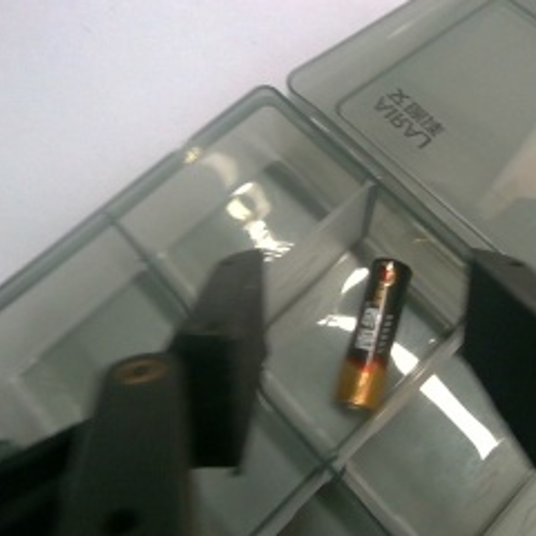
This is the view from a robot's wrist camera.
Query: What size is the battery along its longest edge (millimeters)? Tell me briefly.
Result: Lengthwise, the battery comes in at around 49 millimetres.
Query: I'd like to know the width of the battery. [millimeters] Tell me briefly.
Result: The battery measures 13 millimetres across.
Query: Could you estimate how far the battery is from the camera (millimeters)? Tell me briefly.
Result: The distance between the lens and the battery is 157 millimetres.
